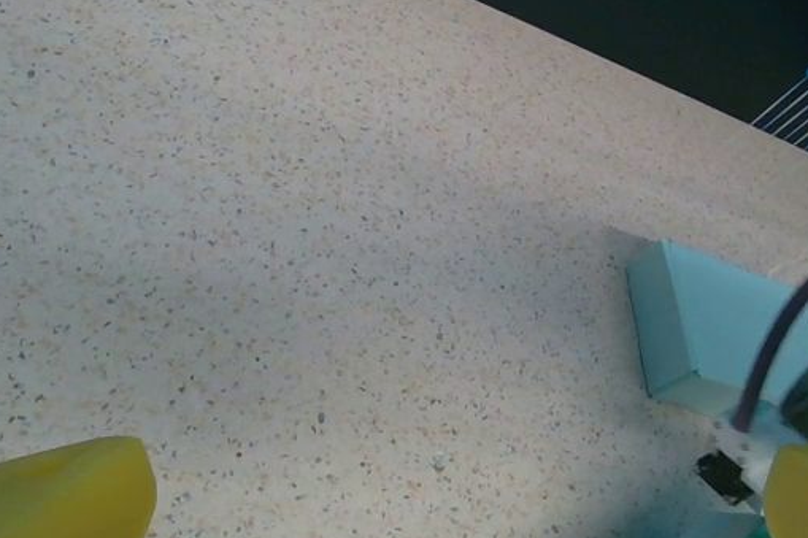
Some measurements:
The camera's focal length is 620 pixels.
**How far is the small box located at (705, 311) laterally from where the fingertips are, in inches? Return JSON. Use signs: + is right.**
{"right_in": 6.5}

**how much further forward from fingertips to the small box located at (705, 311)
Measure in inches. Return JSON.**
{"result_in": 11.1}

